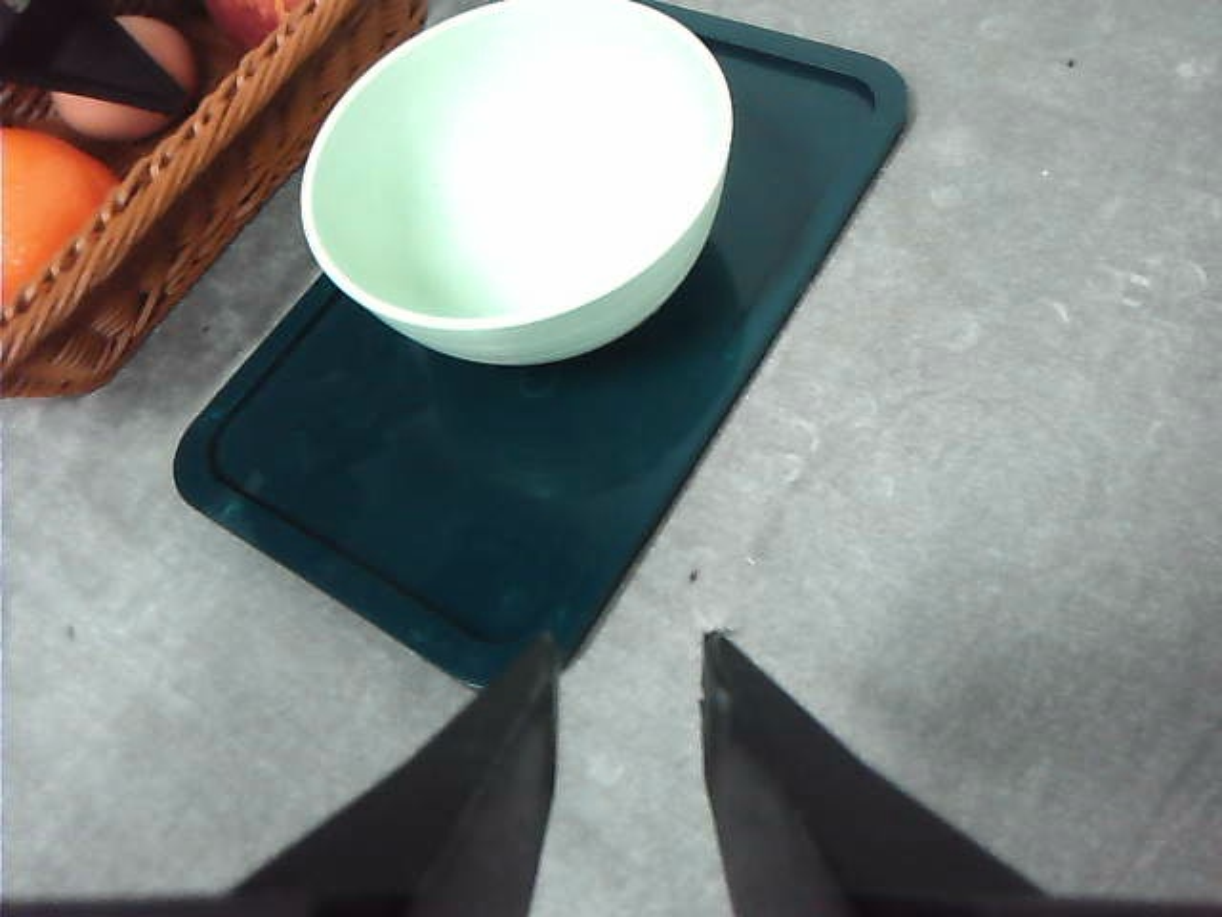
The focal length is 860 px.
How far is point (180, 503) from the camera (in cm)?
29.9
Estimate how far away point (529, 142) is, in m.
0.312
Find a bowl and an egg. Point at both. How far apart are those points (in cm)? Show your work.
Bowl: pixel (510, 186), depth ≈ 31.4 cm
Egg: pixel (96, 119), depth ≈ 34.0 cm
Gap in the image plane ≈ 16.9 cm
Depth gap = 34.0 - 31.4 = 2.6 cm
Straight-line distance = √(gap in the image plane² + depth gap²) = √(16.9² + 2.6²) = 17.1 cm
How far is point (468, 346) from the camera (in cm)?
24.3
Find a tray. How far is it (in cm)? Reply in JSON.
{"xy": [472, 505], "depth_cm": 27.5}
